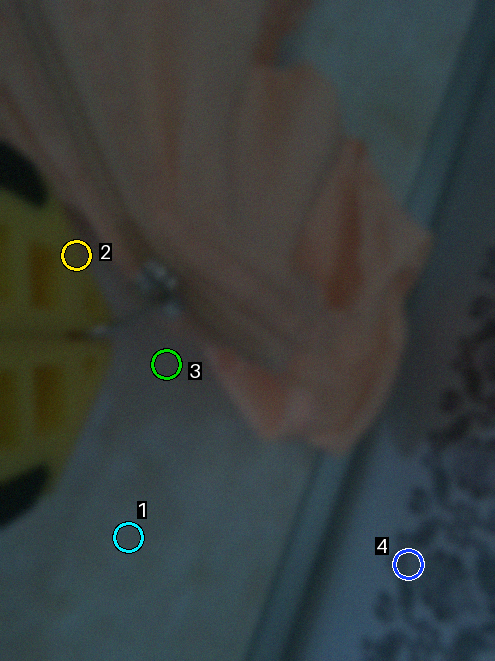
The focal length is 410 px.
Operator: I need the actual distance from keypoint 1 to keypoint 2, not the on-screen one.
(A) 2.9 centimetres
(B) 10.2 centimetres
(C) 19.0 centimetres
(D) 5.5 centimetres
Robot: C
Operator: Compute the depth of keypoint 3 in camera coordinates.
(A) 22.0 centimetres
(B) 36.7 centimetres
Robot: A
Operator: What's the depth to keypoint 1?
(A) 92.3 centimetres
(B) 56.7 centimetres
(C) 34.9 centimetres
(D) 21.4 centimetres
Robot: D
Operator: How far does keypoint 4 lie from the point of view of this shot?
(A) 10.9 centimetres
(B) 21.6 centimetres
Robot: B
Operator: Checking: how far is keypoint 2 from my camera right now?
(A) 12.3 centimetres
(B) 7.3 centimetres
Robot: B
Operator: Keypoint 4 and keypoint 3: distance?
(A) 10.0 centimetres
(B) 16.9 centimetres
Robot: B
